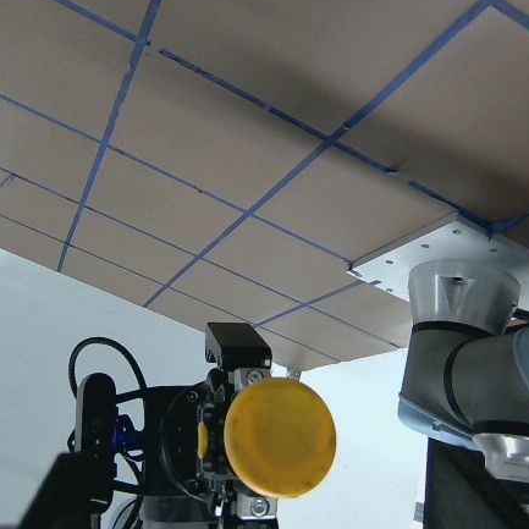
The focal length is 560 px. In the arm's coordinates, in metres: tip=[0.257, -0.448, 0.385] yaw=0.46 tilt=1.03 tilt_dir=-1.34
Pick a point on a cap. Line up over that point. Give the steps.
Cap: at (277, 437)
Where the gripper would land: above the image
Error right in the image ≈ 0.004 m
Error up in the image ≈ -0.067 m
Image right, in the arm's axes = (cos(yaw), sin(yaw)) = (cos(0.46), sin(0.46)) = (0.896, 0.444)
Image up, in the arm's axes = (-sin(yaw), cos(yaw)) = (-0.444, 0.896)
Move = error right × image right + error up × image up = 0.004 × (0.896, 0.444) + (-0.067) × (-0.444, 0.896) = (0.033, -0.058) m
New position = tip + move = (0.257, -0.448) + (0.033, -0.058) = (0.290, -0.506) m
Distance to move = √(0.033² + (-0.058)²) = 0.067 m
Lined up already (within 0.02 m)? 0.067 ≥ 0.02, so no
